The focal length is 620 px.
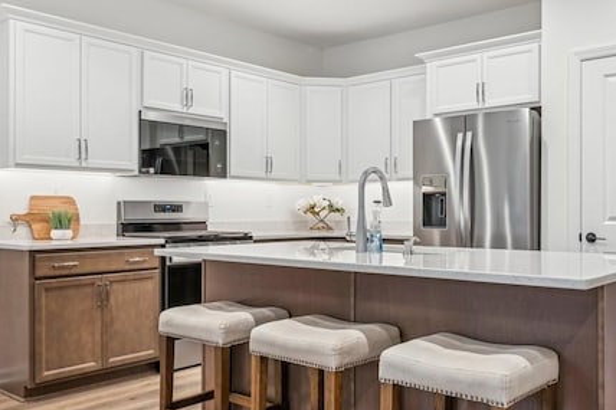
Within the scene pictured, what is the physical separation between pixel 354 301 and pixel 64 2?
322 cm

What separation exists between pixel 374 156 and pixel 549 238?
6.54 ft

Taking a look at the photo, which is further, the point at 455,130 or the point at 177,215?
the point at 177,215

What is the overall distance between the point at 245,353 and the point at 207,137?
2.38 m

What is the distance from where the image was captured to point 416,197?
440cm

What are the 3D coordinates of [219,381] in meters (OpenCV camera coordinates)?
(-0.34, 0.68, 2.43)

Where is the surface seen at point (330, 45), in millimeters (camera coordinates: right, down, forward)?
(230, -1595, 6225)

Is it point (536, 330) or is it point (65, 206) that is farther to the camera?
point (65, 206)

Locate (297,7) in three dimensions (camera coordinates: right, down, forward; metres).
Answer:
(-0.08, -1.60, 5.08)

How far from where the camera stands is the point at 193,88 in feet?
15.7

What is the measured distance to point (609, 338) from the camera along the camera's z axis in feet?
5.88

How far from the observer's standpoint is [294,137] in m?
5.63

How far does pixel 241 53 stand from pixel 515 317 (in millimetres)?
4168

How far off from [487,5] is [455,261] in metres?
3.35

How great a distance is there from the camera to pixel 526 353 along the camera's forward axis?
1.79 m

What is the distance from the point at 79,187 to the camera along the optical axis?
446cm

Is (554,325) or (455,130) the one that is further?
(455,130)

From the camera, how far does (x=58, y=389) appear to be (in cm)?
378

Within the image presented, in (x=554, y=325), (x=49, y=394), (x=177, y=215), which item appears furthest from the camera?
(x=177, y=215)

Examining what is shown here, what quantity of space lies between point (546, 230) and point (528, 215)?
0.71ft

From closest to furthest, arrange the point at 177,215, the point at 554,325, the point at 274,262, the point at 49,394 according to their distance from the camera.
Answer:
the point at 554,325 → the point at 274,262 → the point at 49,394 → the point at 177,215

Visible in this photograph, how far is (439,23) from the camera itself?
5.38m

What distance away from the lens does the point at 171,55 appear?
4.64 m
